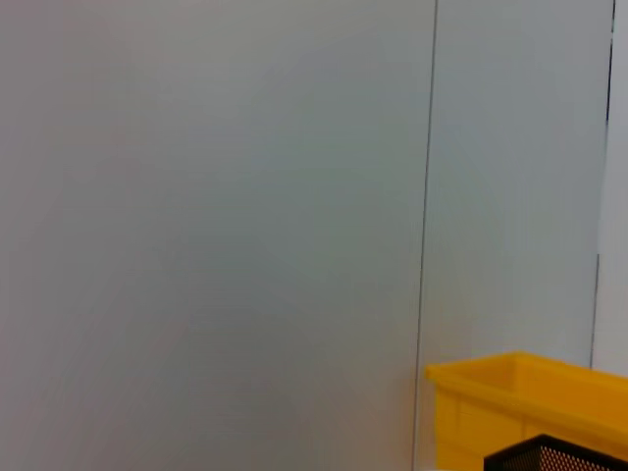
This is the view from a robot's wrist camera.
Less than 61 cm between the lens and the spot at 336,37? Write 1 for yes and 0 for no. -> 1
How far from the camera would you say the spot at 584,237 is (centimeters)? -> About 80 cm
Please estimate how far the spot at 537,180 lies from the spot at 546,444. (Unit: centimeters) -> About 37 cm
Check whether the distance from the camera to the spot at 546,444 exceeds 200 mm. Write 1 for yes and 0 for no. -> 1
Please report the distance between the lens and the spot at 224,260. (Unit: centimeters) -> About 41 cm
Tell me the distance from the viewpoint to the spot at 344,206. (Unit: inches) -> About 19 in
